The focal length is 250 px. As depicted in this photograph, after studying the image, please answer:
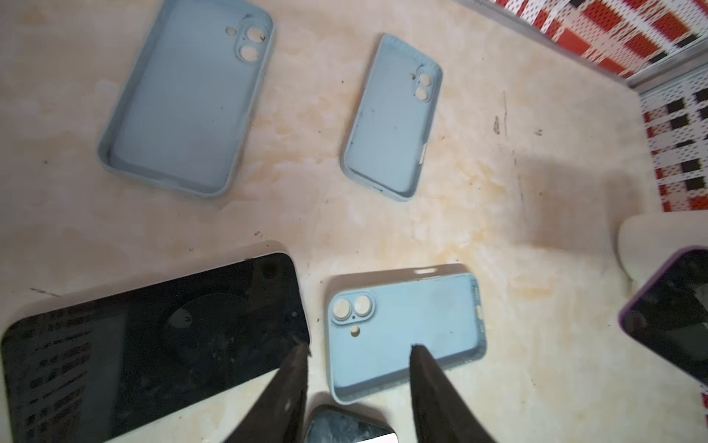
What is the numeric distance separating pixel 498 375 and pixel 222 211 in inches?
11.00

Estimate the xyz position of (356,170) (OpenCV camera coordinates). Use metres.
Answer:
(-0.003, -0.039, 0.218)

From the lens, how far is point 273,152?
0.641ft

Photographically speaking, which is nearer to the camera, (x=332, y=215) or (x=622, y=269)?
(x=332, y=215)

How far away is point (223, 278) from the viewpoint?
16.1 centimetres

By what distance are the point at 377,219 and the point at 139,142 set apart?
0.176 meters

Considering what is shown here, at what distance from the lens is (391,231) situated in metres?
0.223

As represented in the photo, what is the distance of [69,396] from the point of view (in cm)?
12.9

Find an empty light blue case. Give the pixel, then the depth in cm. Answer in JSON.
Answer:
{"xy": [402, 326], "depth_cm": 21.1}

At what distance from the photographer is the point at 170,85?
174 mm

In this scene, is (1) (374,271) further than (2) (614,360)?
No

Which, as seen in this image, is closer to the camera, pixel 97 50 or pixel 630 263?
pixel 97 50

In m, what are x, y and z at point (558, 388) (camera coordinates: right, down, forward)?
(0.211, 0.169, 0.264)

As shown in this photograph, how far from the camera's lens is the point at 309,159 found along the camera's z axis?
8.07 inches

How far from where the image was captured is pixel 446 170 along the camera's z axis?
0.258 m

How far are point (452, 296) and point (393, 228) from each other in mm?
84

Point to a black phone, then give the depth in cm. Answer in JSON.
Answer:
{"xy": [153, 337], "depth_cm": 14.4}

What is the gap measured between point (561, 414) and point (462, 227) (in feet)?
0.695

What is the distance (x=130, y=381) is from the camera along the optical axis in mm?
138
